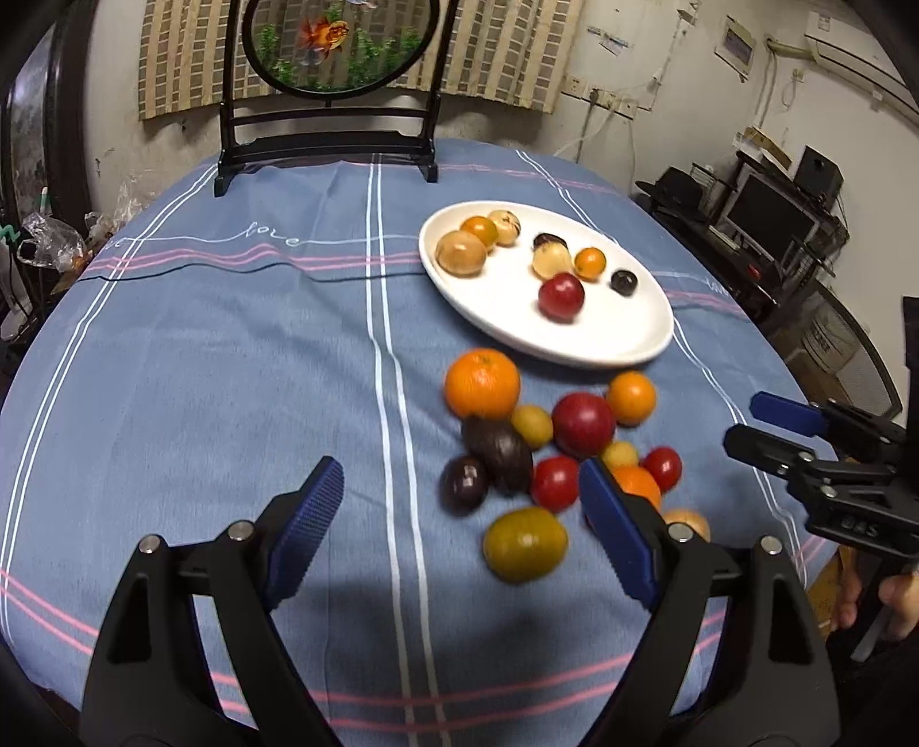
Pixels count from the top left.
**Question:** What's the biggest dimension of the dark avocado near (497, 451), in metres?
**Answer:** 0.047m

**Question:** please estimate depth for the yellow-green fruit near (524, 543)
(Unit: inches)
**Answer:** 5.6in

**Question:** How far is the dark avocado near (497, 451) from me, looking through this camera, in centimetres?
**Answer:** 16.8cm

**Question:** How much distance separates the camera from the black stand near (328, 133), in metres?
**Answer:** 0.453m

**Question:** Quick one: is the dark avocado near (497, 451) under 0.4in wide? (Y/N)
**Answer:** N

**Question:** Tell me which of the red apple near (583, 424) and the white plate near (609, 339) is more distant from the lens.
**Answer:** the white plate

